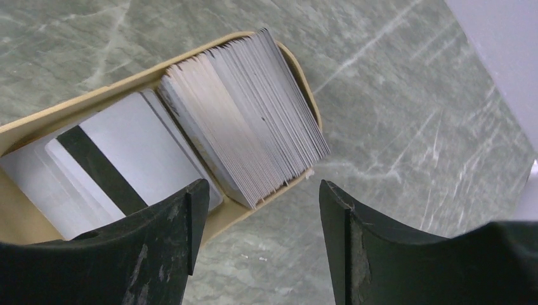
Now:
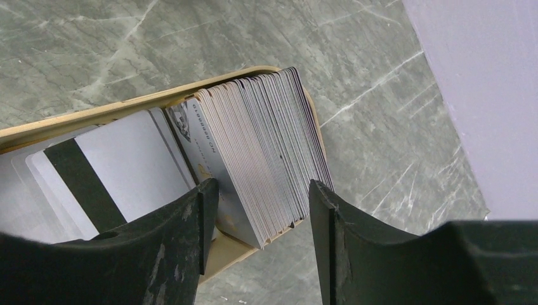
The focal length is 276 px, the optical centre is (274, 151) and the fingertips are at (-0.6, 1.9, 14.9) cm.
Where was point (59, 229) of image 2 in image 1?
[83, 202]
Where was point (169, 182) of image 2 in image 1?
[170, 156]
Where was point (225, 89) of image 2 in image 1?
[195, 62]
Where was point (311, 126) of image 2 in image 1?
[294, 85]
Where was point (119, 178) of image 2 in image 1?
[124, 153]
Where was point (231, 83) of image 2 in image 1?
[200, 55]
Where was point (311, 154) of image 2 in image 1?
[297, 112]
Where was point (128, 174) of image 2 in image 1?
[131, 149]
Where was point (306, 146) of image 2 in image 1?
[290, 105]
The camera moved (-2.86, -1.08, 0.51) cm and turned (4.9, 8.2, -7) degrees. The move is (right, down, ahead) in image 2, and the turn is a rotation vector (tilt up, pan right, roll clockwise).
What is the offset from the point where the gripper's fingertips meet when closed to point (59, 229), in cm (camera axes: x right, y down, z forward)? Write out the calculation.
Same point in image 1: (83, 202)
Lens distortion: small
Corrected for the turn = (83, 202) rotated by (-4.9, -8.2, 7) degrees = (6, 205)
Shift in x = 6 - 59 = -53 px
Pixels from centre = 6 - 274 = -268 px
Depth = (focal length * move right - pixels from centre * move ahead) / shift = (276 * (-2.86) - (-268) * 0.51) / (-53) = (-789.36 - (-136.68)) / (-53) = -652.68 / (-53) = 12.3 cm
Right of the camera = (x - centre x) * depth / focal length = (59 - 274) * 12.3 / 276 = -9.6 cm
Down from the camera = (y - centre y) * depth / focal length = (229 - 151) * 12.3 / 276 = 3.5 cm
From the fingertips = (right, down, depth) - fingertips = (-9.6, 3.5, 12.3) - (-0.6, 1.9, 14.9) = (-9.0, 1.6, -2.6) cm
Would closing now pinch that exact spot? no
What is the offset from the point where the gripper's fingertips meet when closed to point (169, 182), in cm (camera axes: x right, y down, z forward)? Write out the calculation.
Same point in image 1: (170, 156)
Lens distortion: small
Corrected for the turn = (170, 156) rotated by (-4.9, -8.2, 7) degrees = (120, 165)
Shift in x = 120 - 169 = -49 px
Pixels from centre = 120 - 274 = -154 px
Depth = (focal length * move right - pixels from centre * move ahead) / shift = (276 * (-2.86) - (-154) * 0.51) / (-49) = (-789.36 - (-78.54)) / (-49) = -710.82 / (-49) = 14.5 cm
Right of the camera = (x - centre x) * depth / focal length = (169 - 274) * 14.5 / 276 = -5.5 cm
Down from the camera = (y - centre y) * depth / focal length = (182 - 151) * 14.5 / 276 = 1.6 cm
From the fingertips = (right, down, depth) - fingertips = (-5.5, 1.6, 14.5) - (-0.6, 1.9, 14.9) = (-4.9, -0.3, -0.4) cm
Would closing now pinch that exact spot? maybe
